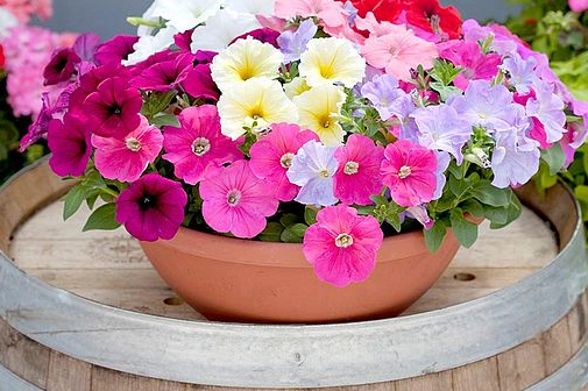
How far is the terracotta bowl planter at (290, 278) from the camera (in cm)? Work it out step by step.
Edges: (140, 246), (458, 248)
Real size ≈ 28.6 cm
Size in the image = √((458 − 140)² + (248 − 246)²) = 318 px
Focal length ≈ 1670 px
Distance = focal length × real size / size in the image = 1670 × 28.6 / 318 = 150.2 cm
